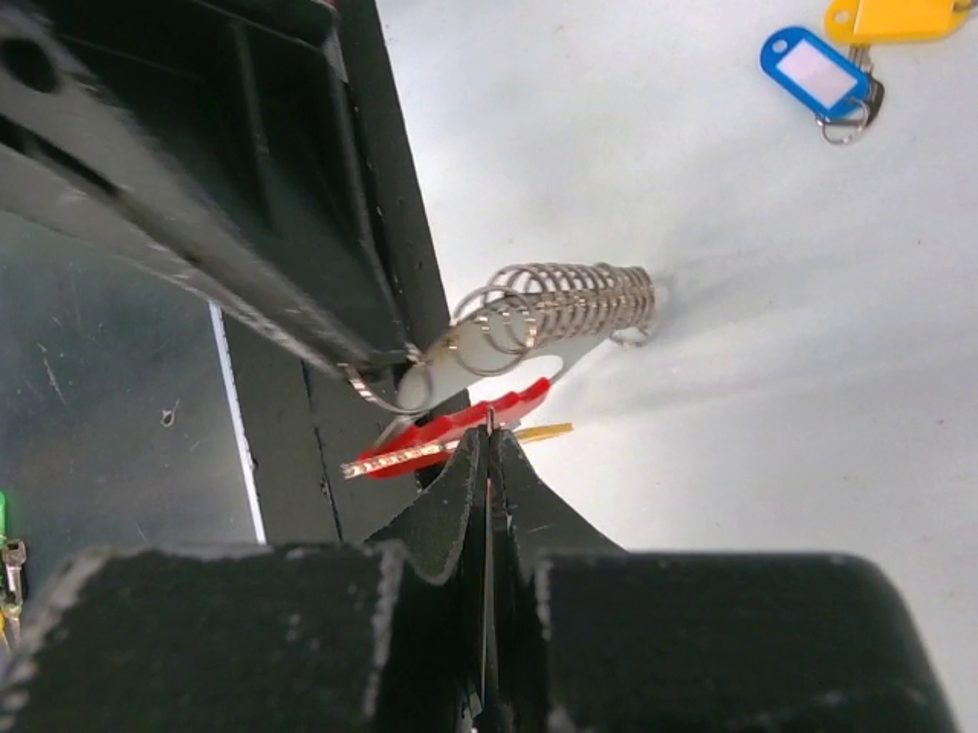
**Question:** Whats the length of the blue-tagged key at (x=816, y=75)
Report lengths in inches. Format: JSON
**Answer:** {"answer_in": 1.9}

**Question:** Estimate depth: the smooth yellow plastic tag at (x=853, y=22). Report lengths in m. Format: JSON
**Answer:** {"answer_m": 0.241}

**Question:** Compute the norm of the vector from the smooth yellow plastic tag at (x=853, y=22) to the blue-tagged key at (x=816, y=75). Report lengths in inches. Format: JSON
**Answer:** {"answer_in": 0.9}

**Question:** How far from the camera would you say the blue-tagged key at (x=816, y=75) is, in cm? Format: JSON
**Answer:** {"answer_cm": 24.6}

